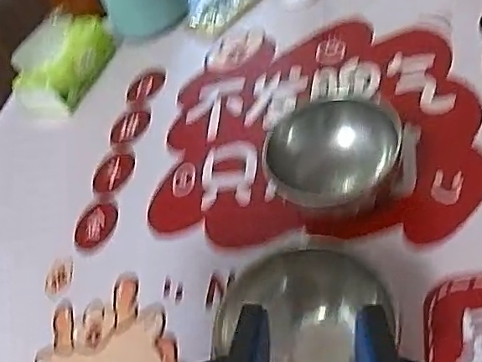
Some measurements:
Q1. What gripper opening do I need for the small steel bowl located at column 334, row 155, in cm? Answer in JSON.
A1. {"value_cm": 11.1}

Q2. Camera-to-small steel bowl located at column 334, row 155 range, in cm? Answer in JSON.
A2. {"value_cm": 42.5}

